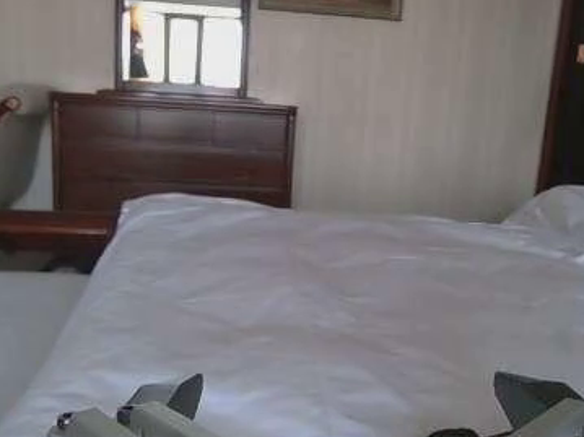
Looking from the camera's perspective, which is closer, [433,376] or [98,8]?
[433,376]

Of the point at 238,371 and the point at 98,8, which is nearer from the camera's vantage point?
the point at 238,371

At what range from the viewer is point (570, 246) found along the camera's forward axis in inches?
56.95

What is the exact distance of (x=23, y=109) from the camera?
9.018ft

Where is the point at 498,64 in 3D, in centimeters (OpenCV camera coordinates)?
(119.1, -88.8, 367.2)

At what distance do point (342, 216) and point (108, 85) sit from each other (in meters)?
2.24

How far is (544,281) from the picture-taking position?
109.4 cm

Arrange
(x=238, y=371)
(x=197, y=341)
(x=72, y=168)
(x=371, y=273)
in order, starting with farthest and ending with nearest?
(x=72, y=168), (x=371, y=273), (x=197, y=341), (x=238, y=371)

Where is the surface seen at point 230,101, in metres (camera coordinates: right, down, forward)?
(-0.293, -0.557, 3.097)

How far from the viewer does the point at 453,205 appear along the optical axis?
3792 millimetres

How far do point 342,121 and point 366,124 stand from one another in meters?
0.14

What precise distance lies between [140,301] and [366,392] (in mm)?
397

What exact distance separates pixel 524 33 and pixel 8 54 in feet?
9.22

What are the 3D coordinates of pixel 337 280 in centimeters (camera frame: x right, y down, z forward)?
(7.4, 10.0, 103.0)

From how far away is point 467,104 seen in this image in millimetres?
3692

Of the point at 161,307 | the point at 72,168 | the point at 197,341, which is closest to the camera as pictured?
the point at 197,341

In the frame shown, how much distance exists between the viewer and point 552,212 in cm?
172.5

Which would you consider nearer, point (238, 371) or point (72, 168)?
point (238, 371)

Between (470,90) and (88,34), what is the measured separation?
2.12 meters

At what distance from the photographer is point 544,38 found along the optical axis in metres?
3.67

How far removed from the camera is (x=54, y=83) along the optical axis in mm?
3406

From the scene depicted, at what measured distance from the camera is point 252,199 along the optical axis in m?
3.17

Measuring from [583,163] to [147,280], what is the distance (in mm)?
3214
